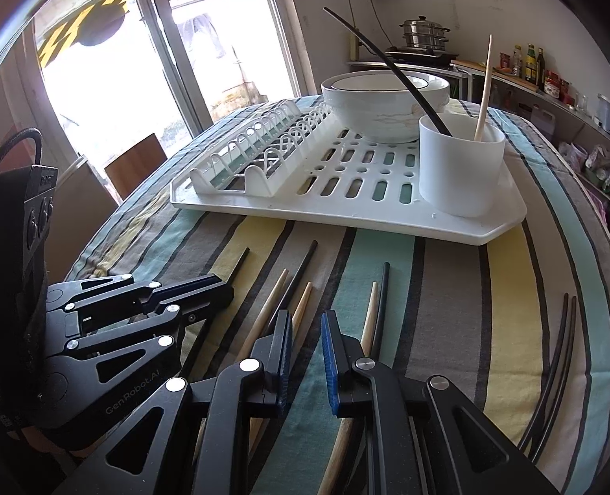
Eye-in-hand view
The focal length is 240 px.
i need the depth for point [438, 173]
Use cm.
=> From where the picture was taken, point [438, 173] is about 14.4 centimetres away.
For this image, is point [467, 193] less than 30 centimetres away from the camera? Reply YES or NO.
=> YES.
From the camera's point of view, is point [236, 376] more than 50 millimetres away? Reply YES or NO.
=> YES.
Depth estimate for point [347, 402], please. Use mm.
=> In this image, the depth of point [347, 402] is roughly 63 millimetres.
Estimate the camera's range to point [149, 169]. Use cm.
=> The estimated depth of point [149, 169] from the camera is 89.9 centimetres.
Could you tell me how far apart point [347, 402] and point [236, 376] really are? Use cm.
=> Measured point to point, point [347, 402] and point [236, 376] are 3.7 centimetres apart.
